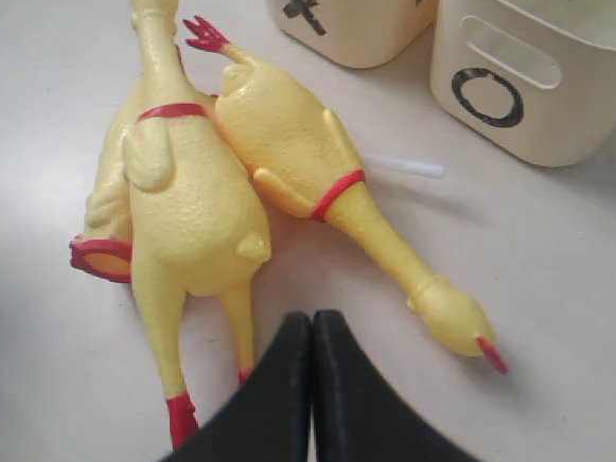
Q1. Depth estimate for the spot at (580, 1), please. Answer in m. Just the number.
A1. 0.53

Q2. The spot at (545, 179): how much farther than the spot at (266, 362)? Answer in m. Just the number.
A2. 0.34

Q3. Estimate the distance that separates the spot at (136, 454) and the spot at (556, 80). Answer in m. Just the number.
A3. 0.37

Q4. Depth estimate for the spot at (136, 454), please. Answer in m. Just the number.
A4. 0.36

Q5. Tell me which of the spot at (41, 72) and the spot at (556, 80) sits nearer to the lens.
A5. spot at (556, 80)

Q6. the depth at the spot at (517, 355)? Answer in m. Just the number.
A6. 0.37

